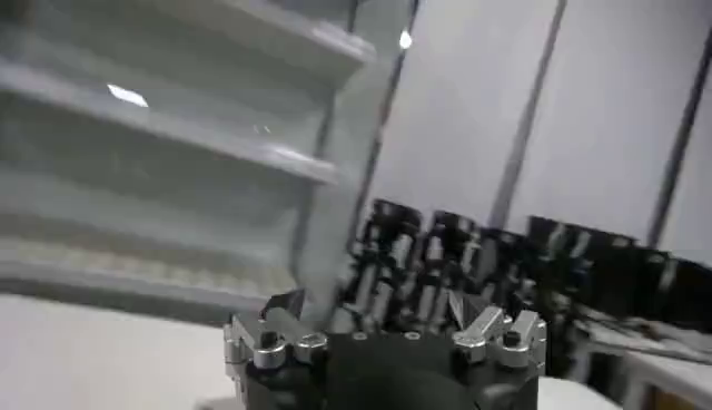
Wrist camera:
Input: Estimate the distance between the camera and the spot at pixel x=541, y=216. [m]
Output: 2.08 meters
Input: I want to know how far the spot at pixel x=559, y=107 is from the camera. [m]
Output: 2.05 meters
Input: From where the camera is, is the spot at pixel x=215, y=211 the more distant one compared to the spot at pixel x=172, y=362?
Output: Yep
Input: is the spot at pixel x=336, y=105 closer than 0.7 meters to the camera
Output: Nope
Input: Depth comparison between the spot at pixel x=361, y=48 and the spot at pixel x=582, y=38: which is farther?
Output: The spot at pixel x=582, y=38
